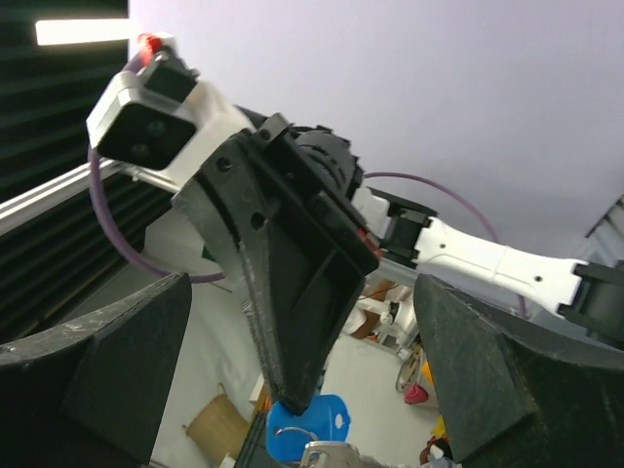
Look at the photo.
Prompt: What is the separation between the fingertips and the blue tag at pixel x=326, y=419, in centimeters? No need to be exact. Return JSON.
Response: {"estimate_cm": 6}

